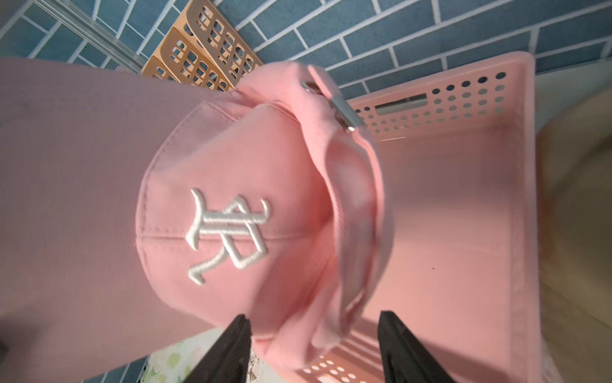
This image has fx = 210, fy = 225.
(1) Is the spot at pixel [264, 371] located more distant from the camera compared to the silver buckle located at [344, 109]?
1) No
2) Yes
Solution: 2) Yes
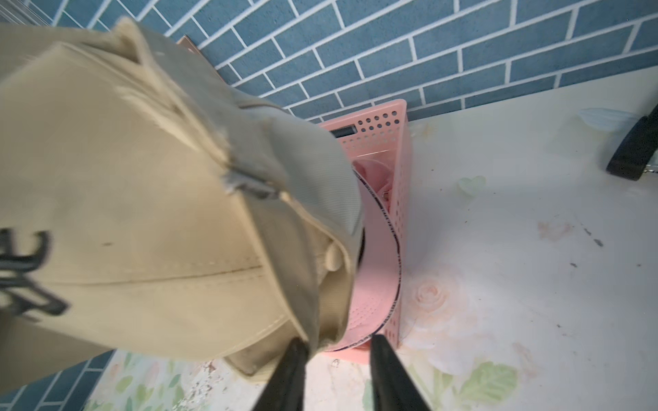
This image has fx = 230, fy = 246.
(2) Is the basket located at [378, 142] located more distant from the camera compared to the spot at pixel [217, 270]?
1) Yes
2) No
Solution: 1) Yes
